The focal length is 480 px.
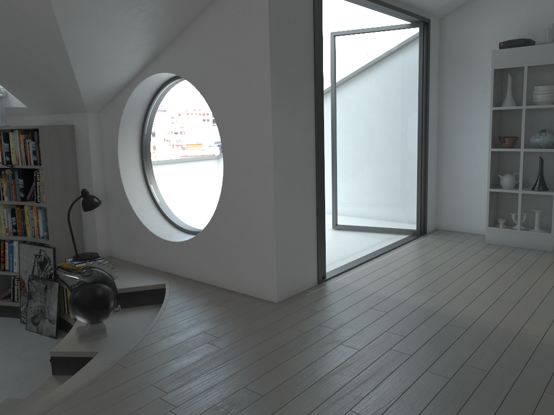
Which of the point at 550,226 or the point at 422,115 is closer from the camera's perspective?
the point at 422,115

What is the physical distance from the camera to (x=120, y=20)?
3.39 metres

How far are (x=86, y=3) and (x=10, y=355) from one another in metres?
3.19

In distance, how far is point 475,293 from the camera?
11.9 ft

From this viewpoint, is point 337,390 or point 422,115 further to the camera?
point 422,115

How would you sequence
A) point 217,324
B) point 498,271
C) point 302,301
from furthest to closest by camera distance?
point 498,271, point 302,301, point 217,324

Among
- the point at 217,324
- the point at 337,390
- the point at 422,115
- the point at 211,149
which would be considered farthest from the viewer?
the point at 211,149

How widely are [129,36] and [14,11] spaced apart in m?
0.76

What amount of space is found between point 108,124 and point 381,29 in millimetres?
3108

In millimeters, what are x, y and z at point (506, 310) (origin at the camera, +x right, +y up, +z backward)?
(1570, -805, -3285)

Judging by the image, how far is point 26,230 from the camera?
5058 mm

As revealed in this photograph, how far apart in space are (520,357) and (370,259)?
2013 mm

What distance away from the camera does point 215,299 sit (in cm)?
365

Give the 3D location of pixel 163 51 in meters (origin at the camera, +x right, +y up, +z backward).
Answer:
(-0.95, 1.19, -4.01)

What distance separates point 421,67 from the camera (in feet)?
17.2

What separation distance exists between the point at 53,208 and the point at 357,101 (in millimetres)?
23625

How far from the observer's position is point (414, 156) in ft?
86.7

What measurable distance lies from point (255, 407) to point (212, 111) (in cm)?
225

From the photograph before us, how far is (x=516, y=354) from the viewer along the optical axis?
2.67 m

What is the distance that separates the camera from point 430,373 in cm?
249

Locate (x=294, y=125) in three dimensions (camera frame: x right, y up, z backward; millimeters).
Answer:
(126, 504, -3548)

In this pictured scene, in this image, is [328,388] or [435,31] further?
[435,31]

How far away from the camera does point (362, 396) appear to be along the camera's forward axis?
2294 millimetres
